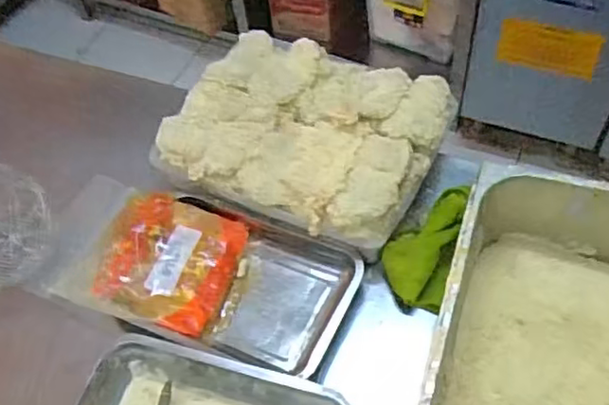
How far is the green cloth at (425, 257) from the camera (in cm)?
81.2
